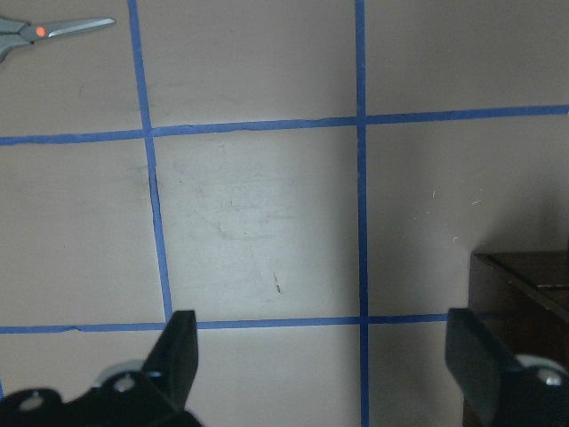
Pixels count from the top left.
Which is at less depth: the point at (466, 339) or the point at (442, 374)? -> The point at (466, 339).
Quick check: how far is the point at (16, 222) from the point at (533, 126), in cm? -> Roughly 57.5 cm.
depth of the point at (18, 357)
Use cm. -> Roughly 49.4 cm.
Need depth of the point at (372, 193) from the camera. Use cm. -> Roughly 44.8 cm.
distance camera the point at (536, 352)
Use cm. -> Roughly 33.9 cm.
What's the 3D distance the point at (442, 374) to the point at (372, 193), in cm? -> Roughly 23.3 cm.
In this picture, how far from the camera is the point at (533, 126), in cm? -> Roughly 43.3 cm.
